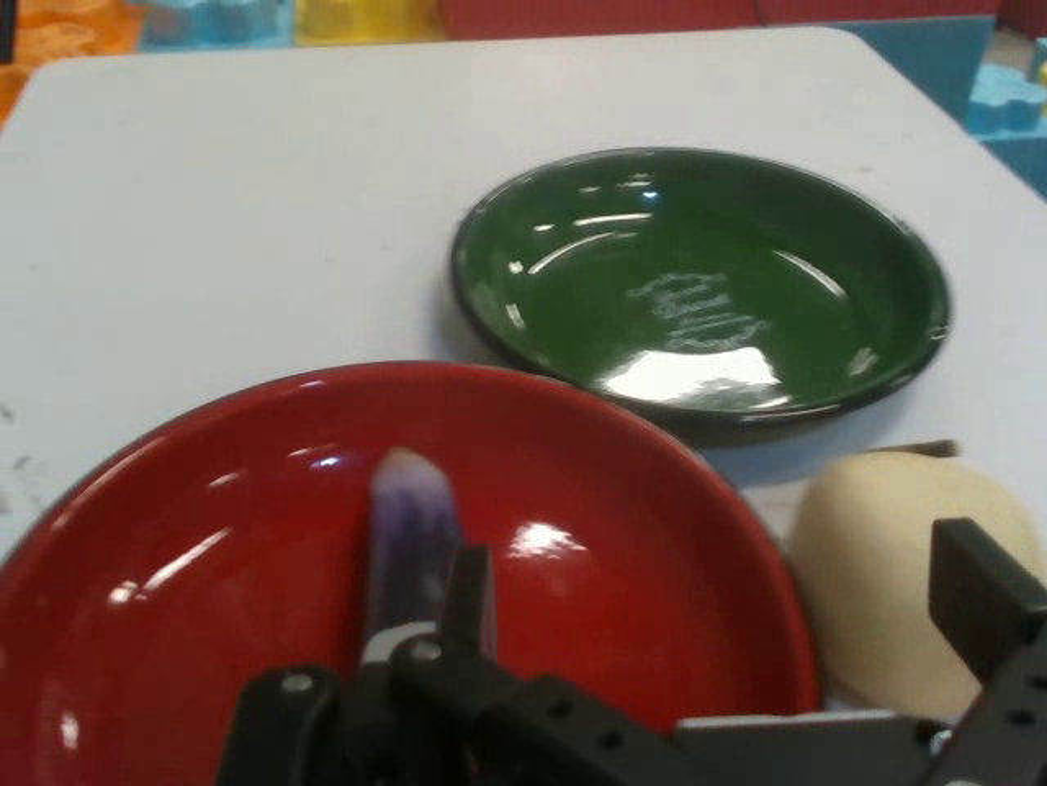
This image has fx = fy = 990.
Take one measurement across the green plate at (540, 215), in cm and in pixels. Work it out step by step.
Physical size ≈ 21.7 cm
Opposite edges: (452, 287), (948, 287)
Size in pixels = 948 - 452 = 496 px
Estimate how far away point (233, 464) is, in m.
0.353
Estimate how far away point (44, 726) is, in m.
0.283
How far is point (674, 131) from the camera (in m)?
0.627
